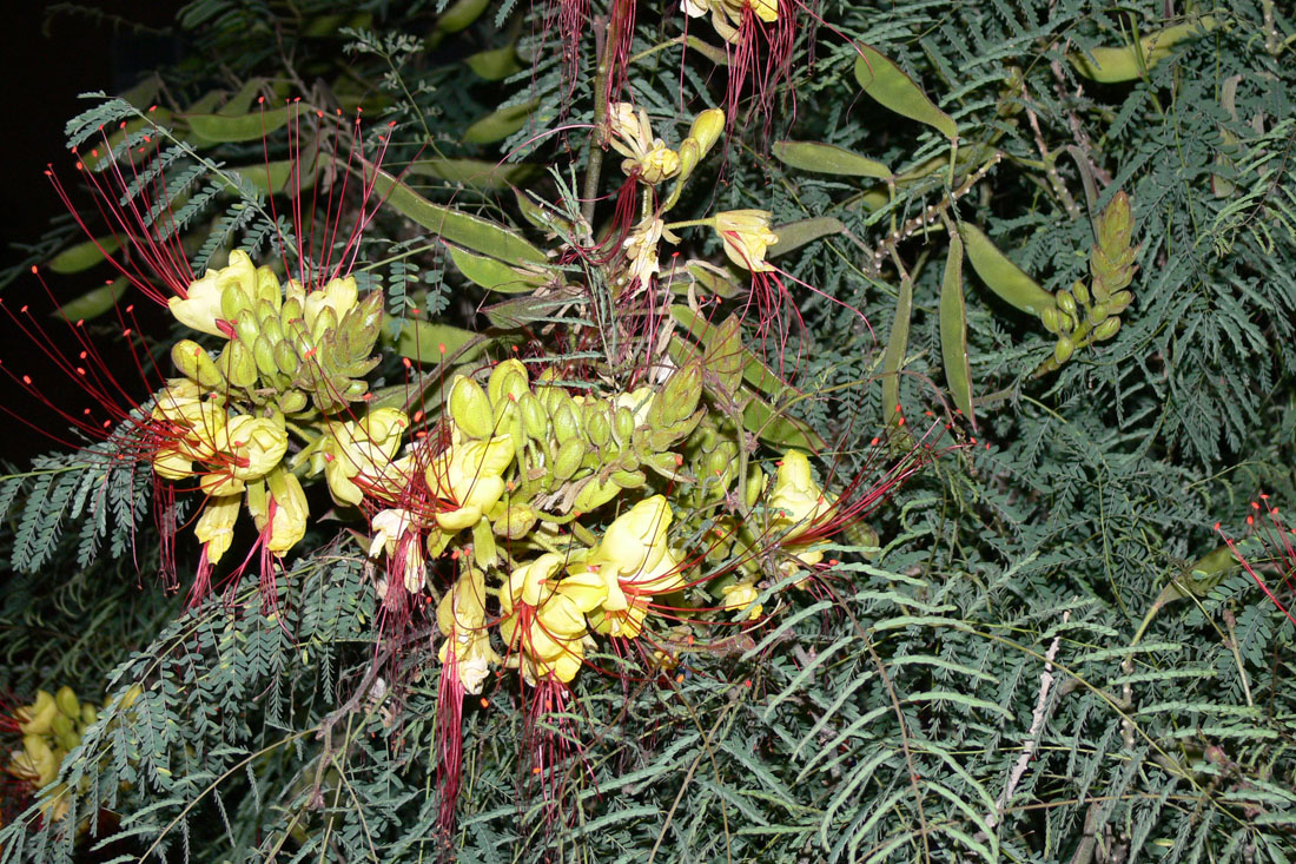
- Distance of the twig near <1029, 734> from the lens? Answer in a sentence.
- The twig near <1029, 734> lies at roughly 564 mm from the camera.
- Give me the depth of the flat seed pod near <957, 331>. Answer in a sentence.
- Judging by eye, the flat seed pod near <957, 331> is 642 mm from the camera.
- Give the depth of the yellow flower near <630, 568> relative to the camera. Answer in a sentence.
- Along the camera's viewing axis, the yellow flower near <630, 568> is 567 mm out.
- Checking: how far is pixel <476, 549> from my camera right now? Answer in a sentence.
- The range from the camera to pixel <476, 549> is 573 mm.
- need distance the yellow flower near <630, 568> to the twig near <1029, 734>
Answer in a sentence.
- Measured point to point, the yellow flower near <630, 568> and the twig near <1029, 734> are 156 mm apart.
